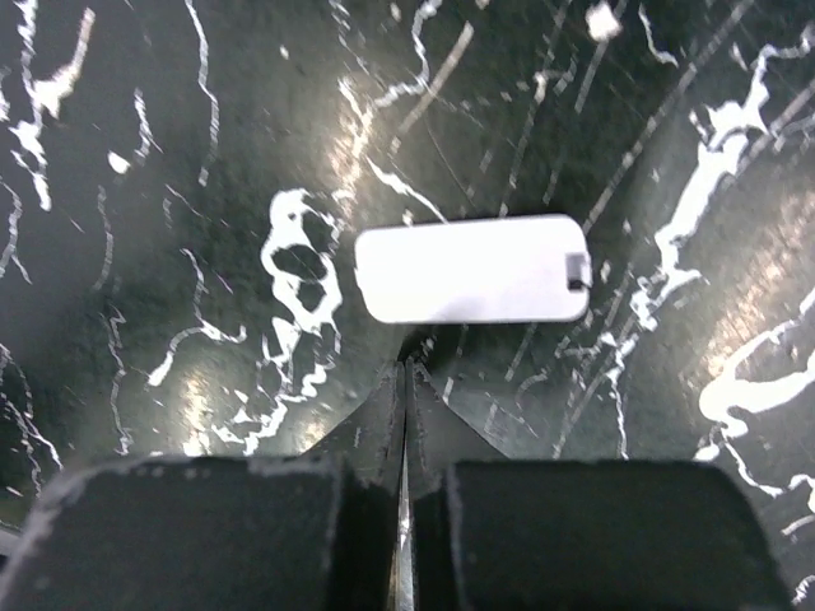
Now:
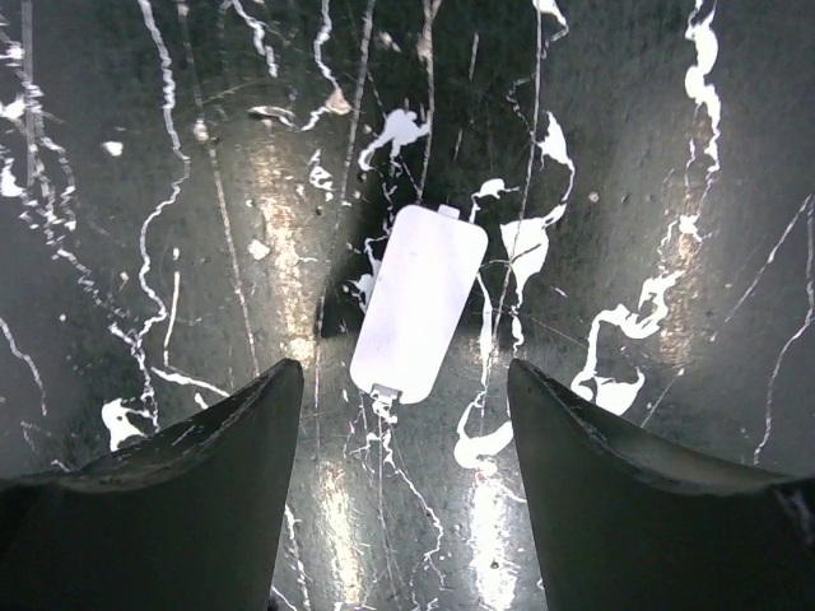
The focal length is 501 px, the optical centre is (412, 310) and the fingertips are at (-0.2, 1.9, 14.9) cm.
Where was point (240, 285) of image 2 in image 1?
[545, 69]
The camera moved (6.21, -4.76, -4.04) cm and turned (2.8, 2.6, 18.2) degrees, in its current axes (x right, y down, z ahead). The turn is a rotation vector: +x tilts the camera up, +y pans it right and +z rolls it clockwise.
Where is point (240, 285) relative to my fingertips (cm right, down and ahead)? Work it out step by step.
Same point in image 1: (545, 69)
Lens distortion: small
Corrected for the turn = (545, 69) rotated by (-2.8, -2.6, -18.2) degrees = (443, 75)
Parallax in y = 75 - 285 = -210 px
Pixels from centre = 75 - 310 = -235 px
Depth = (focal length * move down - pixels from centre * move ahead) / parallax = (501 * (-4.76) - (-235) * (-4.04)) / (-210) = (-2384.76 - 949.4) / (-210) = -3334.16 / (-210) = 15.9 cm
Right of the camera = (x - centre x) * depth / focal length = (240 - 412) * 15.9 / 501 = -5.5 cm
Down from the camera = (y - centre y) * depth / focal length = (285 - 310) * 15.9 / 501 = -0.8 cm
Offset = (right, down, depth) - fingertips = (-5.5, -0.8, 15.9) - (-0.2, 1.9, 14.9) = (-5.3, -2.7, 1.0) cm
Between the fingers? no
